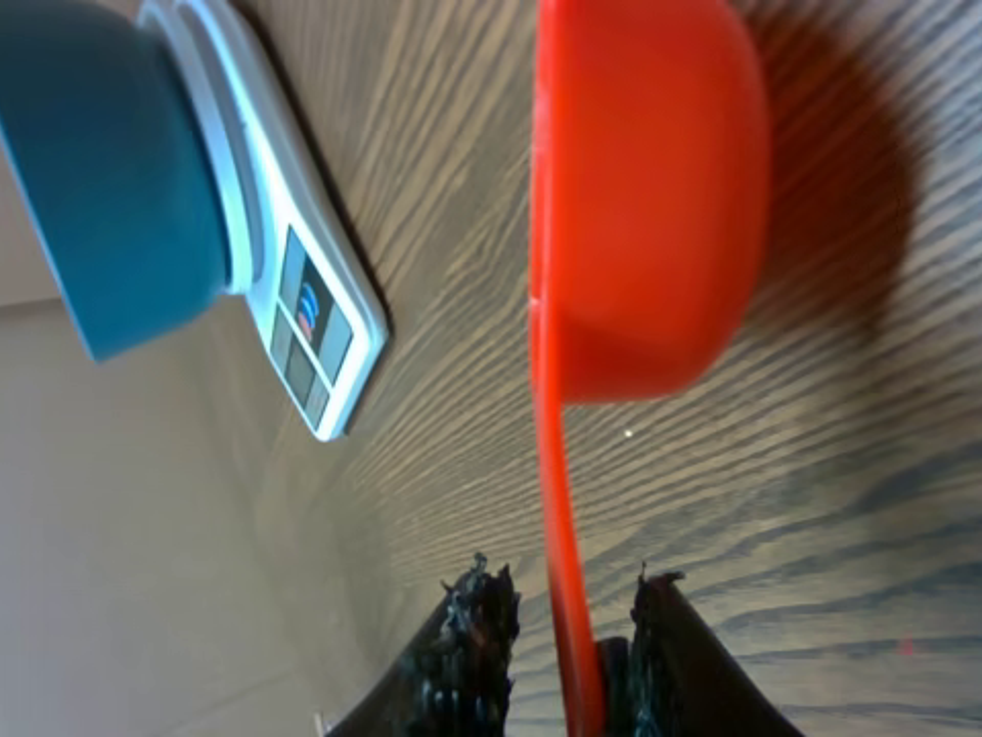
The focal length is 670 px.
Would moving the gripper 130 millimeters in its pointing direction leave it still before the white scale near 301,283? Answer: yes
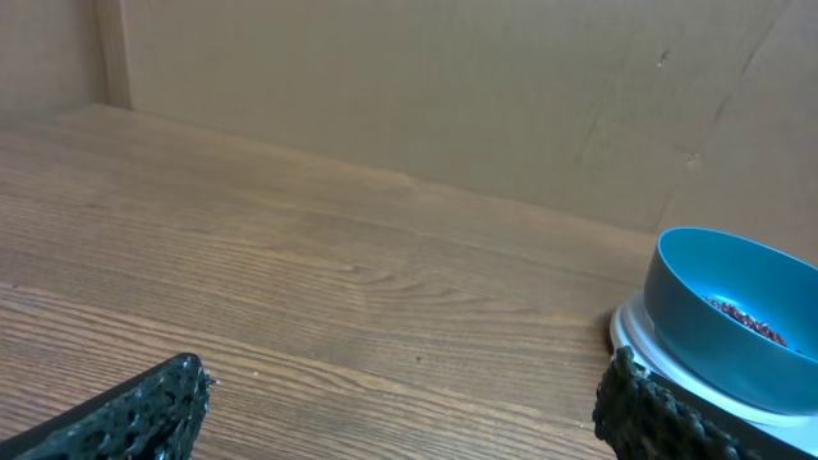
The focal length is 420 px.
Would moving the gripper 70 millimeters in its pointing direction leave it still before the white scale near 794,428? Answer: yes
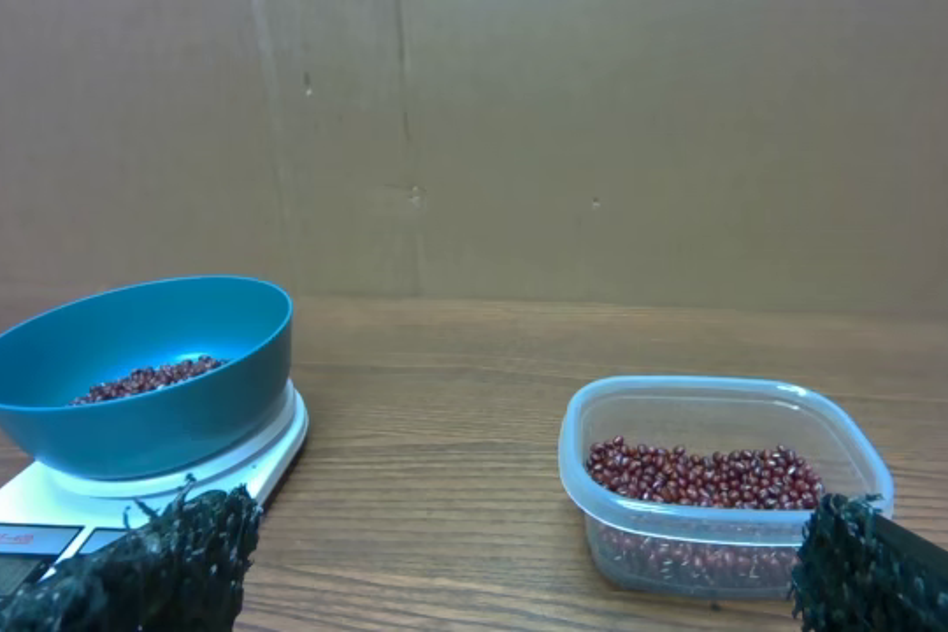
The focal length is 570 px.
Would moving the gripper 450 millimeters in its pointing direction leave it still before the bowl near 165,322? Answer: no
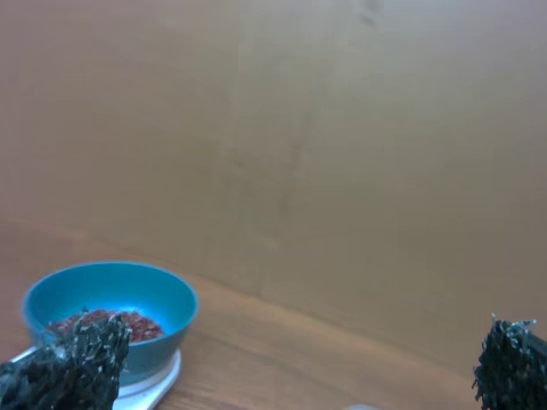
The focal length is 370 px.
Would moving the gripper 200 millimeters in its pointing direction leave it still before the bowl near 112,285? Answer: yes
